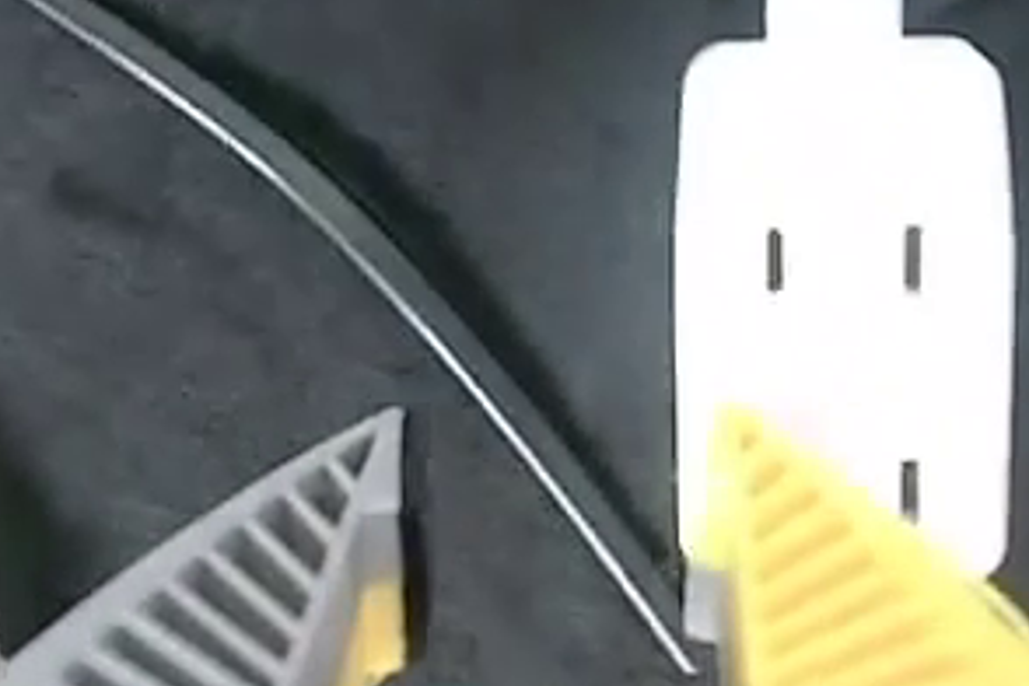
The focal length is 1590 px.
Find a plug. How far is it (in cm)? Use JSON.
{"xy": [845, 148], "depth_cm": 13.5}
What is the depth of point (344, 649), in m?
0.111
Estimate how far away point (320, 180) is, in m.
0.168
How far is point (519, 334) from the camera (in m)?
0.169
